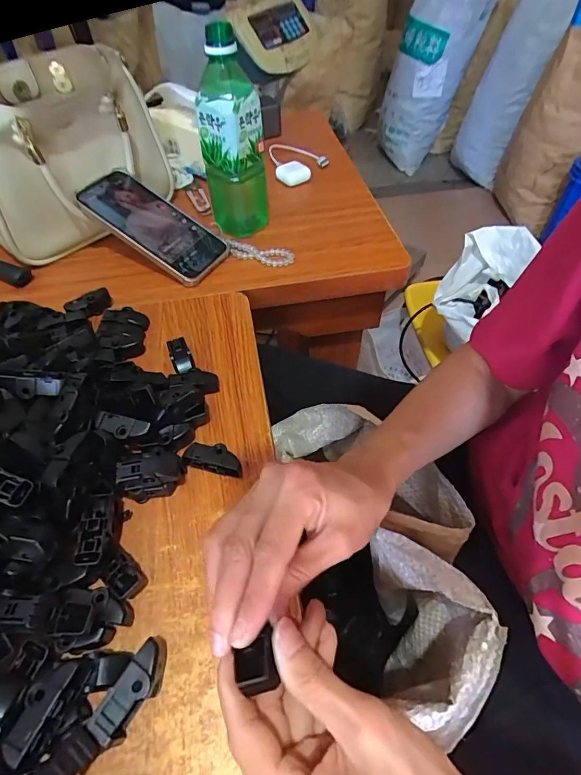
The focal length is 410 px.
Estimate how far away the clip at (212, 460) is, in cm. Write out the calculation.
Opposite edges: (181, 455), (242, 469)
Physical size ≈ 4.9 cm
Size in pixels = √((242 - 181)² + (469 - 455)²) = 63 px
Distance from the camera = focal length · physical size / size in pixels = 410 · 4.9 / 63 = 31.9 cm
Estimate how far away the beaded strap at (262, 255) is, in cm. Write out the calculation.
Opposite edges: (227, 246), (294, 259)
Physical size ≈ 8.3 cm
Size in pixels = √((294 - 227)² + (259 - 246)²) = 68 px
Distance from the camera = focal length · physical size / size in pixels = 410 · 8.3 / 68 = 50.0 cm
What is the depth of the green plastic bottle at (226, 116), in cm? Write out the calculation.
Opposite edges: (218, 20), (243, 238)
Physical size ≈ 25.6 cm
Size in pixels = √((243 - 218)² + (238 - 20)²) = 219 px
Distance from the camera = focal length · physical size / size in pixels = 410 · 25.6 / 219 = 47.9 cm
